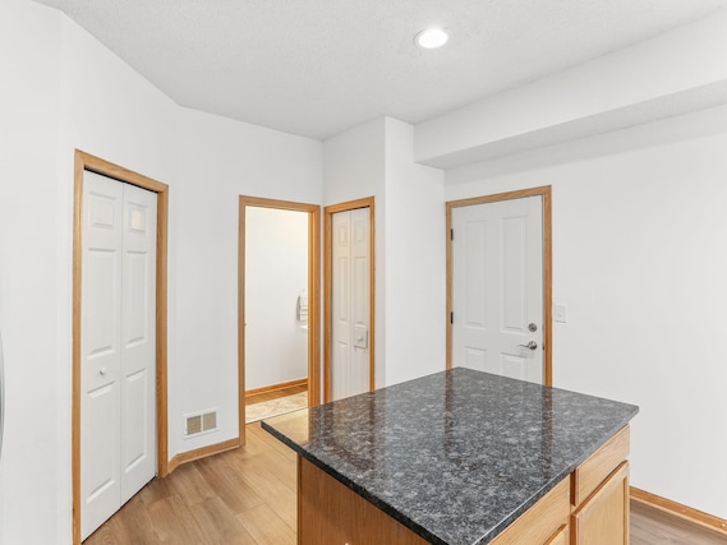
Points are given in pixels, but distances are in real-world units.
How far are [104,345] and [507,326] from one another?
2783 millimetres

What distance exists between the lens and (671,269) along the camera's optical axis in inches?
100

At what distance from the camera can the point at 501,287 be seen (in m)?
3.34

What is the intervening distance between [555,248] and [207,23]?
2587mm

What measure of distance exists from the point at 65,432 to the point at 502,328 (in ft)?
9.52

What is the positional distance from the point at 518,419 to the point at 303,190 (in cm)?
277

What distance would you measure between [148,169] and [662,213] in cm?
319

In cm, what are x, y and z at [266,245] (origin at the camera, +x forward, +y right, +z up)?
(483, -114, 31)

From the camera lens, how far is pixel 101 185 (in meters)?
2.25

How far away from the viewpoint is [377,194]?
130 inches

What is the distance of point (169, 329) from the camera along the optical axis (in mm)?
2878

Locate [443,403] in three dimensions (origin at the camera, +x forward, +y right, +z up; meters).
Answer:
(1.71, 0.33, -0.54)

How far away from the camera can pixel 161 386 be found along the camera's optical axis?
9.19ft

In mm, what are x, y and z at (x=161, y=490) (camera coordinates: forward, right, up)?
(2640, -1311, -1417)

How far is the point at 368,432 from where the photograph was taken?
4.61 ft

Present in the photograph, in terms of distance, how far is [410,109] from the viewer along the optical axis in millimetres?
3119

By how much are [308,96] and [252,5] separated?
3.29 ft

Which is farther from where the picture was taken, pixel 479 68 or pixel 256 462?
pixel 256 462

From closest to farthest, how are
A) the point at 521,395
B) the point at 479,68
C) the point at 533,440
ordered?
the point at 533,440
the point at 521,395
the point at 479,68

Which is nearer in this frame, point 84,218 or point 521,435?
point 521,435

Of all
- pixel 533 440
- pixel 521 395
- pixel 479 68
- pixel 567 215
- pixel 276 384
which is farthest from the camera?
pixel 276 384

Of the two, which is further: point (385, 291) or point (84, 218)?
point (385, 291)

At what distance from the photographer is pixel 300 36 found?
84.4 inches
